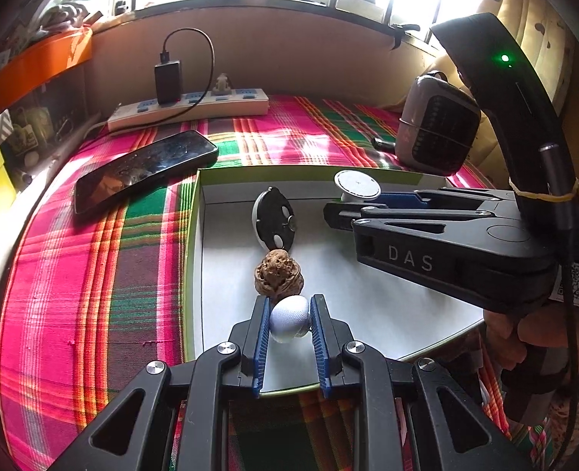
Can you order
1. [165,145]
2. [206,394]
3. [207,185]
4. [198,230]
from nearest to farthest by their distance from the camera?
[206,394]
[198,230]
[207,185]
[165,145]

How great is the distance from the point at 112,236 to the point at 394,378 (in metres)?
0.21

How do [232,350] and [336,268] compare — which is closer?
[232,350]

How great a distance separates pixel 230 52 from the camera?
359 millimetres

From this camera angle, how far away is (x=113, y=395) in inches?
3.26

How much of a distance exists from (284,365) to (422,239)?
0.10m

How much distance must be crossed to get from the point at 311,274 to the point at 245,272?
1.73 inches

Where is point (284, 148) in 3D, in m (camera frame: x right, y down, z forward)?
(-0.006, -0.101, 0.259)

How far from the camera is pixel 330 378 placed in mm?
67

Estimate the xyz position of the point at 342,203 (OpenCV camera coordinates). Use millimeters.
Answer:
(35, -21, 150)

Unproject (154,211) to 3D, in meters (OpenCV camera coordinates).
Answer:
(-0.114, -0.021, 0.175)

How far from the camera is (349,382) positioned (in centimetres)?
6.3

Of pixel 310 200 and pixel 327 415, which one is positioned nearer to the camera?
pixel 327 415

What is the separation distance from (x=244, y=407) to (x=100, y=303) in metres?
0.12

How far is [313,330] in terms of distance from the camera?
10.1cm

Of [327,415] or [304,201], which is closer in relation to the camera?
[327,415]

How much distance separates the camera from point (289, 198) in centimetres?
19.6

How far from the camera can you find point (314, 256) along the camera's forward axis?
0.543 ft

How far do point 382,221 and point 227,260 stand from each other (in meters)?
0.10

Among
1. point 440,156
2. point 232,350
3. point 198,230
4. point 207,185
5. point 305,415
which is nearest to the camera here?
point 232,350

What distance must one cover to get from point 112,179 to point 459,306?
1.107 ft

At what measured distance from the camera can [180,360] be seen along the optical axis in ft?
0.36

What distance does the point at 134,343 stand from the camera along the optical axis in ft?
0.35
